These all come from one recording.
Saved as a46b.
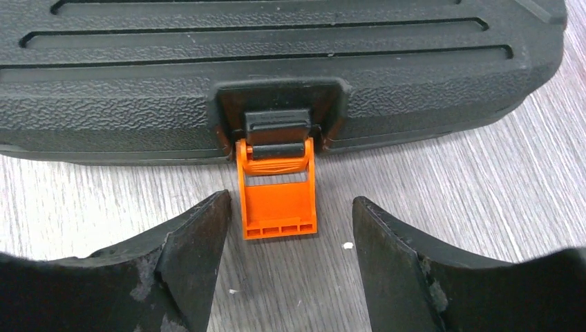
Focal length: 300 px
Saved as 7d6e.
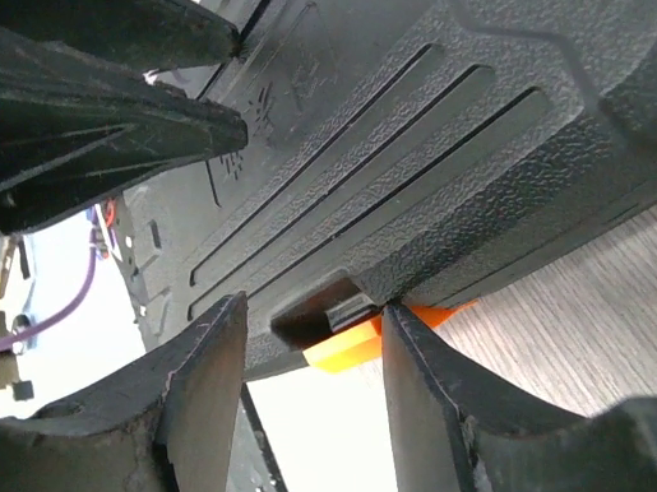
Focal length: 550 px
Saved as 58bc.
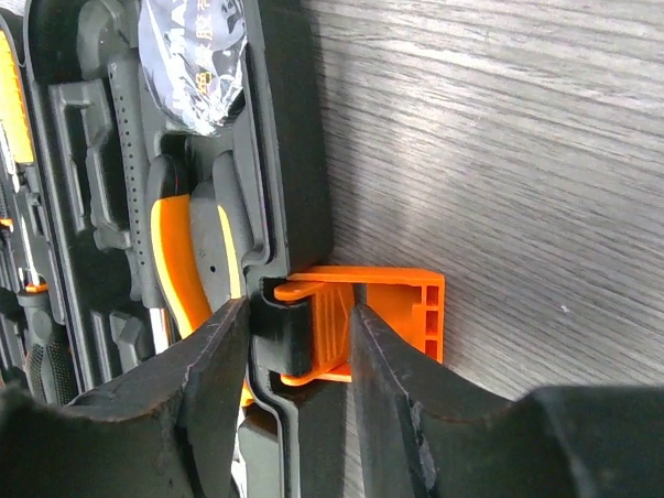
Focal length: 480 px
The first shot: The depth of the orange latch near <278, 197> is 137 millimeters.
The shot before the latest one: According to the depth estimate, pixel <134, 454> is 60 millimeters from the camera.
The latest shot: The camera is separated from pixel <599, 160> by 113 millimeters.
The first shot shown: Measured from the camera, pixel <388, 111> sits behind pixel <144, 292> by 38 millimeters.
